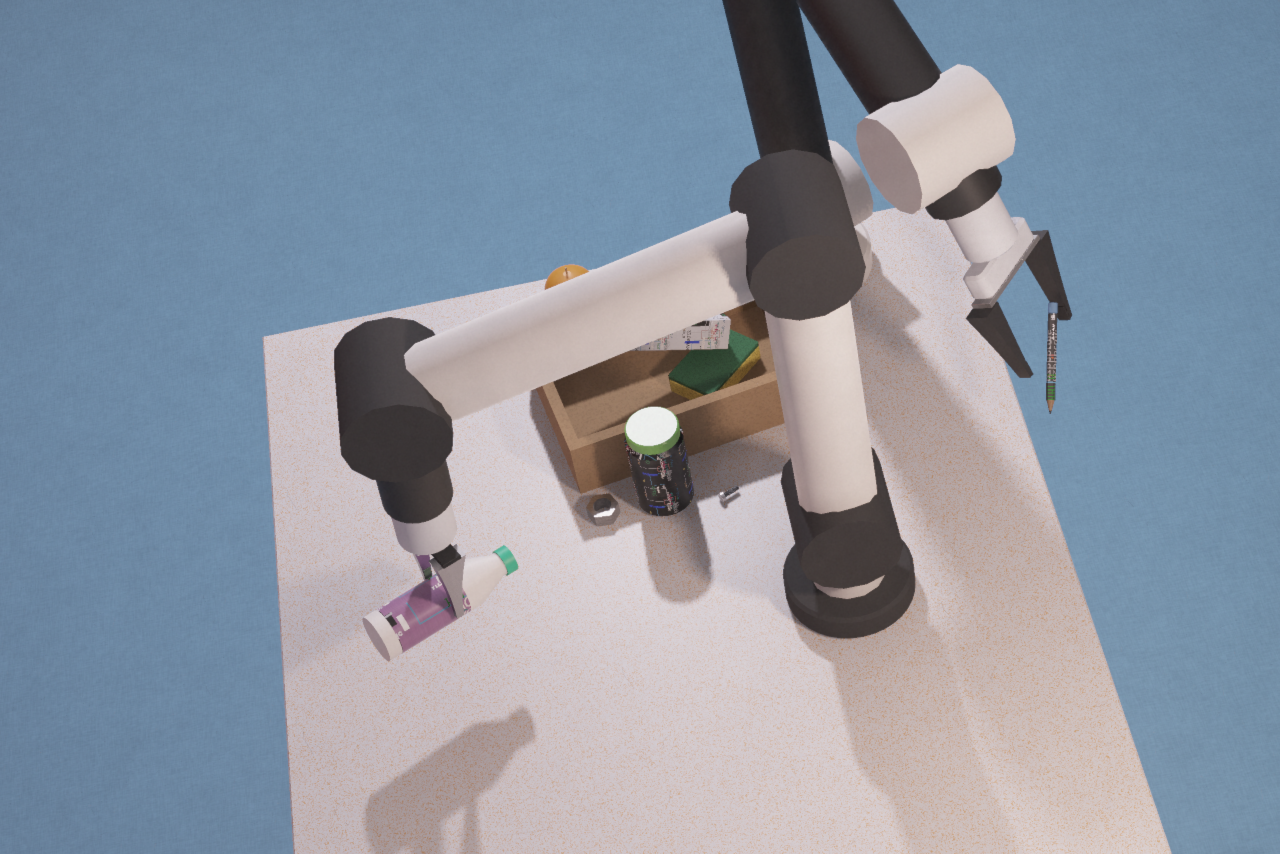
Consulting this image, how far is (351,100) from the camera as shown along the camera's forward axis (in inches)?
185.63

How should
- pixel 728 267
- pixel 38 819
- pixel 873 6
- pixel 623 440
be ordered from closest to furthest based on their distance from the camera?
pixel 728 267
pixel 873 6
pixel 623 440
pixel 38 819

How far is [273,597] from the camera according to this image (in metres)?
3.940

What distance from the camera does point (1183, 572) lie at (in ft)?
12.225

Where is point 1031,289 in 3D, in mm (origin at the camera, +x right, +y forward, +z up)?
(646, 4149, 227)

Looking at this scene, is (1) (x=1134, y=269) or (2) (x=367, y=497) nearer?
(2) (x=367, y=497)

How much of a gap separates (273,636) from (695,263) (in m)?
1.769

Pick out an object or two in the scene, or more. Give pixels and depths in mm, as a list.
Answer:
- nut (603, 503): 2836 mm
- bottle (434, 604): 2604 mm

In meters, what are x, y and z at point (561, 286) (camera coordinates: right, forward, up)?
(-0.073, 2.350, 0.131)

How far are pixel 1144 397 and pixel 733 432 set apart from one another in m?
1.290

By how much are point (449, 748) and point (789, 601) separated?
39.4 centimetres

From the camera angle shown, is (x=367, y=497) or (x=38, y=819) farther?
(x=38, y=819)

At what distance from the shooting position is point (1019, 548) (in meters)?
2.721

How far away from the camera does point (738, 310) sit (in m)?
3.008

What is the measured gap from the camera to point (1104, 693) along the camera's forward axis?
8.473ft

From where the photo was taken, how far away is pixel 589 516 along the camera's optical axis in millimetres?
2830

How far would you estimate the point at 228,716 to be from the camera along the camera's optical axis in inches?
149.53

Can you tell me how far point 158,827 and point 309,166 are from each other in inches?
55.64
